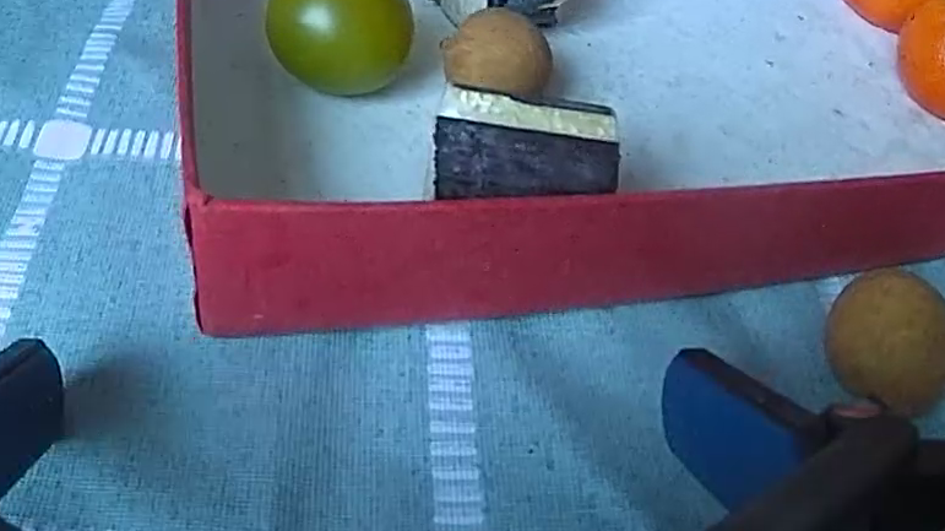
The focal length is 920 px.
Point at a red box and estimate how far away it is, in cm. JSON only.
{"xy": [637, 259], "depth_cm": 16.2}
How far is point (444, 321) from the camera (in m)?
0.17
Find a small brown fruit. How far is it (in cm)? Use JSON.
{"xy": [497, 53], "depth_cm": 20.4}
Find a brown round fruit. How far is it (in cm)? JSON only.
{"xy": [891, 341], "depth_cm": 14.5}
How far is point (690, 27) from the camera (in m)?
0.26
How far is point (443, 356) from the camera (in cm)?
16.3
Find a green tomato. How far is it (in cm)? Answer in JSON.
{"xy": [340, 22], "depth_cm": 20.4}
